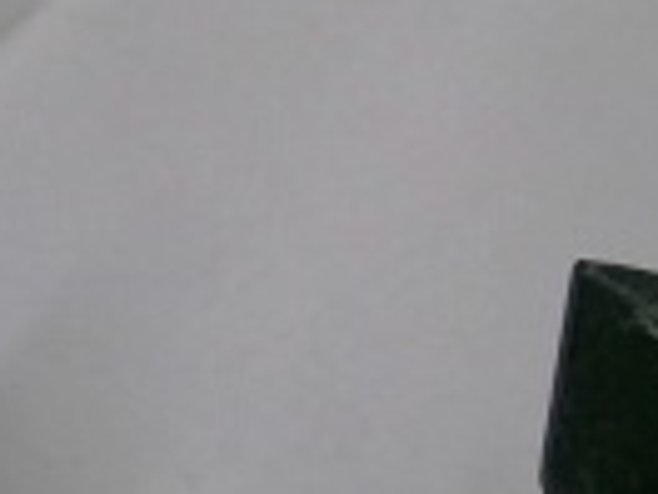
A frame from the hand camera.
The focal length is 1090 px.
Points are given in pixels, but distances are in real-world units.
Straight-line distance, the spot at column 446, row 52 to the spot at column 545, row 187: 3.5 cm.
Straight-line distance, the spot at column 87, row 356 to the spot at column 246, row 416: 2.6 cm.
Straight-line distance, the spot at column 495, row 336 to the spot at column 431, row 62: 6.3 cm.
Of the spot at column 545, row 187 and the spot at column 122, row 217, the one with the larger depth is the spot at column 545, row 187.
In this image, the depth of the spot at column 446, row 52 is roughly 23.6 cm.
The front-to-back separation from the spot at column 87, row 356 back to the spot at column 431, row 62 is 7.1 cm.
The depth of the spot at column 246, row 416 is 16.8 cm.
